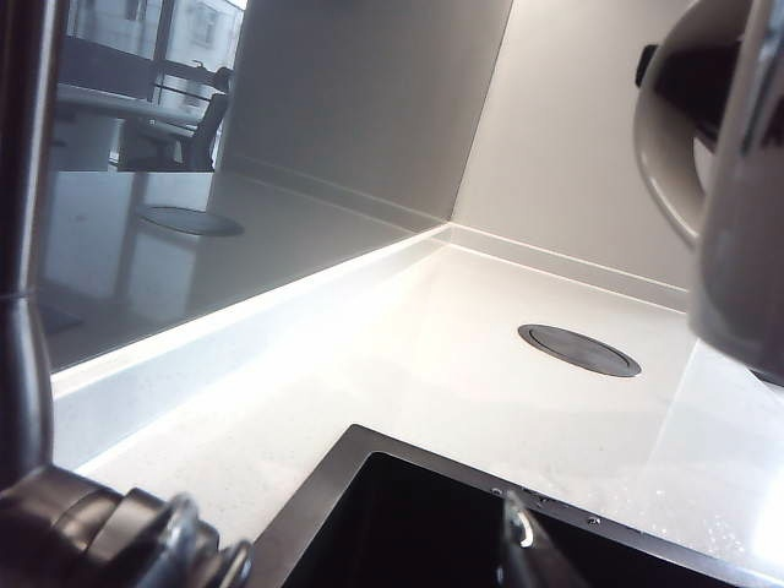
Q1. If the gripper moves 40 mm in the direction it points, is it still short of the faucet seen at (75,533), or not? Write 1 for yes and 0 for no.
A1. 0

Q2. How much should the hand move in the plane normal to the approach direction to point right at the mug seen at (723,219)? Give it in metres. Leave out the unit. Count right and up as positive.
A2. (+0.058, +0.048)

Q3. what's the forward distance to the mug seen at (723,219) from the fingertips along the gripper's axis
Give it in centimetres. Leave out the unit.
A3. 1.6

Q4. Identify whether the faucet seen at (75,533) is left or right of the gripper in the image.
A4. left

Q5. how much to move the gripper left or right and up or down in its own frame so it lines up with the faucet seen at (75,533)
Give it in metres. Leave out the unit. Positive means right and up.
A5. (-0.075, -0.043)

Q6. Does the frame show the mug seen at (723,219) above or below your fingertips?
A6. above

